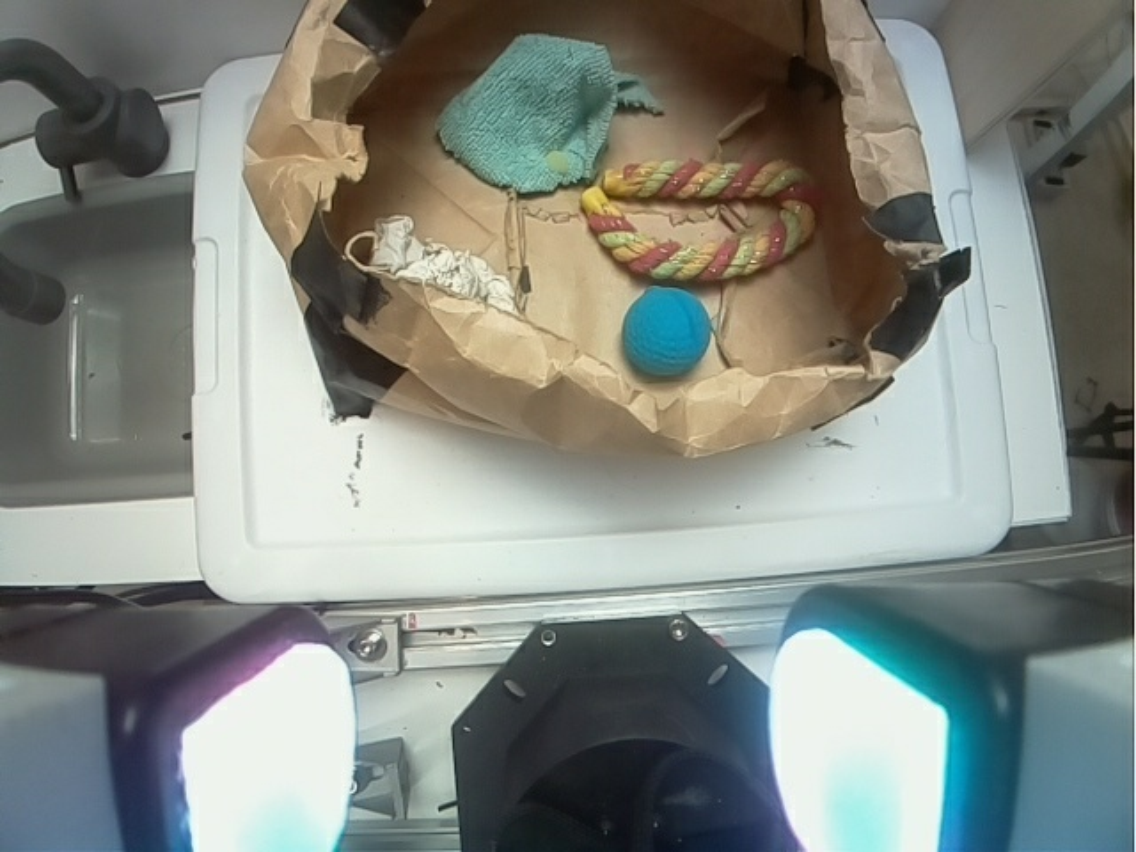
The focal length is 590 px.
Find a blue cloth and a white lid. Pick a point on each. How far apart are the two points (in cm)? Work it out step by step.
Blue cloth: at (529, 116), depth ≈ 27.7 cm
White lid: at (604, 504), depth ≈ 28.1 cm
Offset in the image plane ≈ 19.0 cm
Depth offset = 28.1 - 27.7 = 0.4 cm
Total distance = √(offset in the image plane² + depth offset²) = √(19.0² + 0.4²) = 19.0 cm
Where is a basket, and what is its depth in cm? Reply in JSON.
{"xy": [533, 366], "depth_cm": 18.2}
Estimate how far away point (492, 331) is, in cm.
18.3
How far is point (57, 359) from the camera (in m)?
0.30
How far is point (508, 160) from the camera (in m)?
0.29
